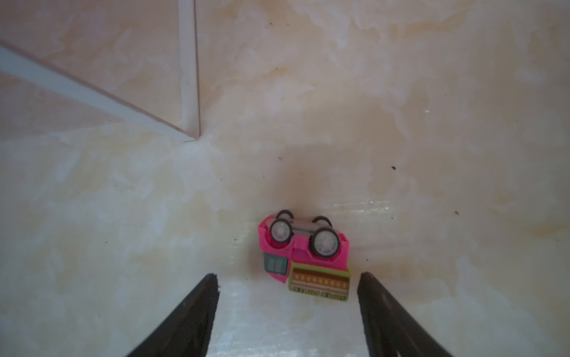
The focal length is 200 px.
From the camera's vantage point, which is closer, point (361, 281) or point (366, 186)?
point (361, 281)

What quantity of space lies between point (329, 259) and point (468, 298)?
85 millimetres

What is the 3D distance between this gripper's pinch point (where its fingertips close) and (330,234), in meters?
0.031

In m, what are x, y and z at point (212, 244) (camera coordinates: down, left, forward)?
(0.045, 0.048, 0.128)

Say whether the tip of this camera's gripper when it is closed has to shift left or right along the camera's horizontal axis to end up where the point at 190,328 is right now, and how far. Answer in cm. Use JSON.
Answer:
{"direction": "left", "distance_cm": 3.3}

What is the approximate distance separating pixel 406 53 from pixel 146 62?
18.2 centimetres

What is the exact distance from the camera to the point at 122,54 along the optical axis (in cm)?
15.0

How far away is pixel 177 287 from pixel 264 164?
93 mm

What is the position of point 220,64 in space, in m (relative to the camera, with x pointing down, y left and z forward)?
(-0.069, 0.048, 0.141)

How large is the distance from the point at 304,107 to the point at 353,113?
3.2cm

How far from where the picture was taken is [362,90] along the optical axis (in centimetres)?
13.0

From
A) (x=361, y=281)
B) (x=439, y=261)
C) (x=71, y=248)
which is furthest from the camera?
(x=71, y=248)

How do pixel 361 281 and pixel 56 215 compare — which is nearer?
pixel 361 281

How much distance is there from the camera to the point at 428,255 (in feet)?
0.380

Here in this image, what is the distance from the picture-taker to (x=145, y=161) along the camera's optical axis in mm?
139

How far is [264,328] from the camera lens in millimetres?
120

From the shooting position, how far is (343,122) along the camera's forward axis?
129 millimetres

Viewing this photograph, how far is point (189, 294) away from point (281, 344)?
2.94 inches

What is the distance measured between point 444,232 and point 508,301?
0.046m

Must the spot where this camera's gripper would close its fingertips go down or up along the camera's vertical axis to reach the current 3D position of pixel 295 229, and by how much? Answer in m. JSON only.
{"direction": "up", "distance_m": 0.022}

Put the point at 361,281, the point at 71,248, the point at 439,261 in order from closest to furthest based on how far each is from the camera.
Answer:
1. the point at 361,281
2. the point at 439,261
3. the point at 71,248

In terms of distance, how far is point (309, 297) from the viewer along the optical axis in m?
0.119

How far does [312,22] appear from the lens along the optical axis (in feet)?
0.453

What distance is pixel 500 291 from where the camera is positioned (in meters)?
0.110

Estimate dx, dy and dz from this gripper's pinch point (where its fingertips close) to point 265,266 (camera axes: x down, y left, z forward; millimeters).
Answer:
(-4, 10, 8)

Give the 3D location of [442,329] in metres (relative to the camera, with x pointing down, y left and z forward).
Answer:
(0.084, -0.086, 0.111)
